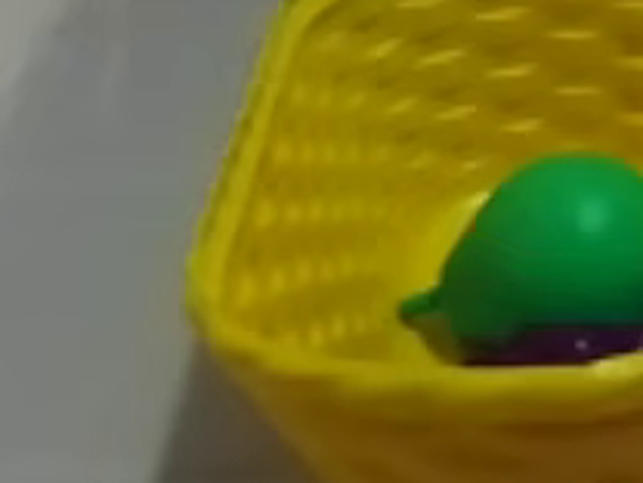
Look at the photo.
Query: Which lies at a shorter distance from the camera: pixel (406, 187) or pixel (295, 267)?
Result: pixel (295, 267)
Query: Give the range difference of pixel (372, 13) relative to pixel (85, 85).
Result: -22.1 centimetres
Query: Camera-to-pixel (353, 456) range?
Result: 26.0 centimetres
